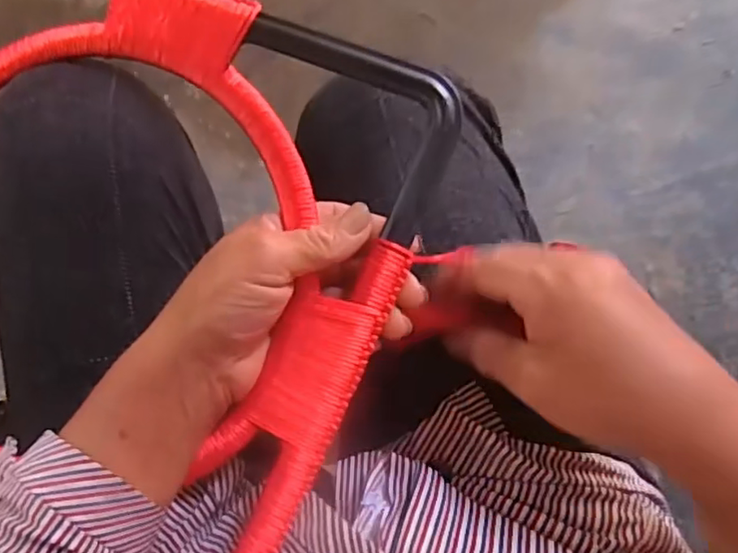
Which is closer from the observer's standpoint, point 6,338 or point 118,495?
point 118,495

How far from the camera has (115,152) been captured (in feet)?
1.020

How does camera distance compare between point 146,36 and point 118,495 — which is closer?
point 118,495

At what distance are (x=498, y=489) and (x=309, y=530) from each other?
0.106 m

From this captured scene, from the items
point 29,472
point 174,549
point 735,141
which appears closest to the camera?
point 29,472

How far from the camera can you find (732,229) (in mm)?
773

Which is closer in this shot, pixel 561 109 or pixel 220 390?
pixel 220 390

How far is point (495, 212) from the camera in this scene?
0.406 meters

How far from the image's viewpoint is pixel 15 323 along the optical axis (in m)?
0.314

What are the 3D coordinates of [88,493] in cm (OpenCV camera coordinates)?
(-13.2, 10.3, 25.7)

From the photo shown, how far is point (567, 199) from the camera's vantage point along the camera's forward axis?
77.3 centimetres

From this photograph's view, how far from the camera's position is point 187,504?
0.319 meters

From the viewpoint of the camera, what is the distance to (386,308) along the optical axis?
0.314m

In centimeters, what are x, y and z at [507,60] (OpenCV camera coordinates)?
(15.4, -25.2, 79.5)

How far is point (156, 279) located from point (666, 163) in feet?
2.132

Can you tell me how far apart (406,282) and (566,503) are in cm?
14.6

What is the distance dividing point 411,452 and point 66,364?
204 mm

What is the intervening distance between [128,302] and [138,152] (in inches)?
3.24

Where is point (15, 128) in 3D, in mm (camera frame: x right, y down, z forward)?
(-191, -80, 305)

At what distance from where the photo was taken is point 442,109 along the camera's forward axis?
1.068ft

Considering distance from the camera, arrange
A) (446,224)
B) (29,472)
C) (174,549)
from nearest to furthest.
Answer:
(29,472), (174,549), (446,224)

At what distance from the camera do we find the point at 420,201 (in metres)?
0.322

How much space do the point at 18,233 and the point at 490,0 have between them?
2.153ft
